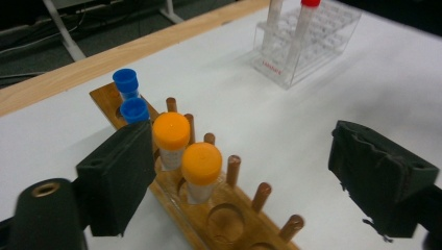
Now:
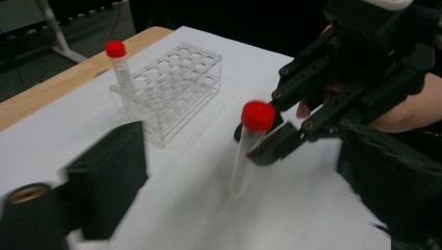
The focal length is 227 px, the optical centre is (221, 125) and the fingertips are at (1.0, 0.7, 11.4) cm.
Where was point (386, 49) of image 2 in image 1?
out of view
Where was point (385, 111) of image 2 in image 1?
out of view
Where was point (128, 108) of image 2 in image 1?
[264, 48]
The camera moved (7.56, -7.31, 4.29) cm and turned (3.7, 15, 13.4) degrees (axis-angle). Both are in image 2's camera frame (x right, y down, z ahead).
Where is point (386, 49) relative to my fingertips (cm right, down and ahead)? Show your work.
Same point in image 1: out of view, so can't triangulate
Depth ≈ 13.6 cm
Right of the camera = (x - centre x) × depth / focal length = (386 - 221) × 13.6 / 227 = 9.9 cm
Down from the camera = (y - centre y) × depth / focal length = (49 - 125) × 13.6 / 227 = -4.6 cm
From the fingertips = (right, down, depth) - fingertips = (9.9, -4.6, 13.6) - (1.0, 0.7, 11.4) = (8.9, -5.3, 2.2) cm
Between the fingers? no
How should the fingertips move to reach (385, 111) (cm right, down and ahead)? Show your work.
Same point in image 1: out of view, so can't triangulate
Depth ≈ 14.4 cm
Right of the camera = (x - centre x) × depth / focal length = (385 - 221) × 14.4 / 227 = 10.4 cm
Down from the camera = (y - centre y) × depth / focal length = (111 - 125) × 14.4 / 227 = -0.9 cm
From the fingertips = (right, down, depth) - fingertips = (10.4, -0.9, 14.4) - (1.0, 0.7, 11.4) = (9.4, -1.6, 3.0) cm
Between the fingers? no
